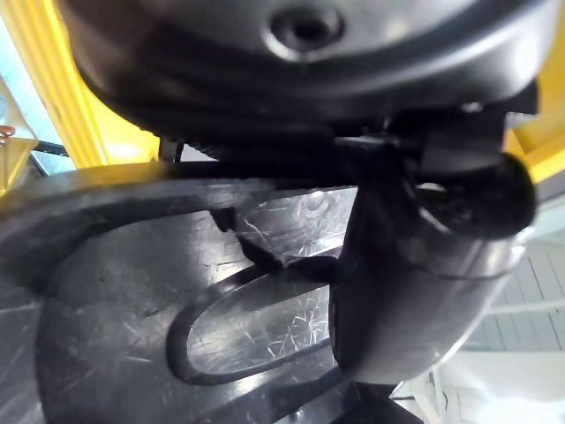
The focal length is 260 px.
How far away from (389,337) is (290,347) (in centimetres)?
5.0

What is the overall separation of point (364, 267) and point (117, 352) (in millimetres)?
71

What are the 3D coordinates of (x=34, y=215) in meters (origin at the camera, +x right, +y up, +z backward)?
(-0.046, 0.002, -0.046)

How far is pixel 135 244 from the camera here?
0.06 m

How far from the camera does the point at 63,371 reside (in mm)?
64

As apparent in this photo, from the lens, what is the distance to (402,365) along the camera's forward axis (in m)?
0.07

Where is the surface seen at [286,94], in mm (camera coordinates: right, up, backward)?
(-1, 23, -46)

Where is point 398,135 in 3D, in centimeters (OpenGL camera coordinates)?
(2.2, 2.0, -5.6)

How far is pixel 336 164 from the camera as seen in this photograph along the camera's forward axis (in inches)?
2.66

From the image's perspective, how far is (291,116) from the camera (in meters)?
0.05

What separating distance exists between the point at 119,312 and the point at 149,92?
0.184 feet

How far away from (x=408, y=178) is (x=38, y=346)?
0.09 meters

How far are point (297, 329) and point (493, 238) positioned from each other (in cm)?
7.4

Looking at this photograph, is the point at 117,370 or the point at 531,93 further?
the point at 117,370

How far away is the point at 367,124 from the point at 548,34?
0.03m

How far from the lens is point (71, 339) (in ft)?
0.21

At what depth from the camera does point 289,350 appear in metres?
0.10

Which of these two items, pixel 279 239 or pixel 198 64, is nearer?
pixel 198 64

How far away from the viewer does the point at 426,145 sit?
52 mm

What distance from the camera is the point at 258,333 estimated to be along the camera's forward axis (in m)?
0.09
